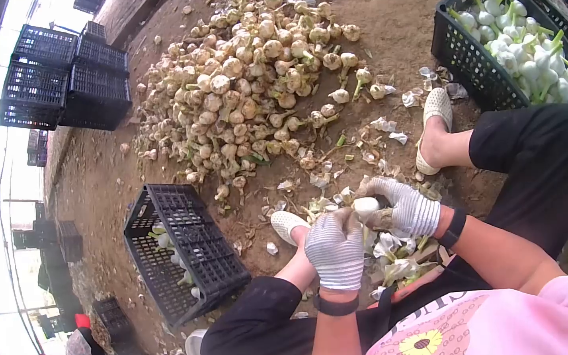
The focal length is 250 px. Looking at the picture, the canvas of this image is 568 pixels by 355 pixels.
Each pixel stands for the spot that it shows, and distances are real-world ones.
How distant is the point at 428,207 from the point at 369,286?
0.43 m

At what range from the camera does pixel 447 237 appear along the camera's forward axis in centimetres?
28.3

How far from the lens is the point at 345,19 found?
66.6 cm

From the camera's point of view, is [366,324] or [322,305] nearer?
[322,305]

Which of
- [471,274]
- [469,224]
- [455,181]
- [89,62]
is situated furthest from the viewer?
[89,62]

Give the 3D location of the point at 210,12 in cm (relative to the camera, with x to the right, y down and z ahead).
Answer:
(-36.5, -78.6, 93.8)

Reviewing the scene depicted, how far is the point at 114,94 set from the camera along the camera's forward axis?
1097mm

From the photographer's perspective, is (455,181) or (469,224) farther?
(455,181)

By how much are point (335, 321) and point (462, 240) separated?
217mm

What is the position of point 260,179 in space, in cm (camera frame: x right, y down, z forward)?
(-7.8, 0.8, 79.8)

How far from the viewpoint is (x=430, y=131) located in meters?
0.50

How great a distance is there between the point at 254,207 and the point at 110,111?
1.13 m

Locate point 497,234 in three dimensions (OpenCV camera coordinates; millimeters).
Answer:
(301, 85, 241)

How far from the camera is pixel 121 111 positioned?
1197 millimetres

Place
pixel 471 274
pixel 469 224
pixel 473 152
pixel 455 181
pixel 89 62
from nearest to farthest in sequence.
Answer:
pixel 469 224 → pixel 471 274 → pixel 473 152 → pixel 455 181 → pixel 89 62

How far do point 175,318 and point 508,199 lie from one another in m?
0.96

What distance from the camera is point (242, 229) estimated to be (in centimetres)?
81.3

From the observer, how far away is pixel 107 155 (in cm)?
136.4

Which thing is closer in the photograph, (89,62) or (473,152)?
(473,152)

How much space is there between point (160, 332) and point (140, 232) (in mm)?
762

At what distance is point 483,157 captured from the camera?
328 mm

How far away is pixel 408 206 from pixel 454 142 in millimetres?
235

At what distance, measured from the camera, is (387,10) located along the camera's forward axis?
2.040ft
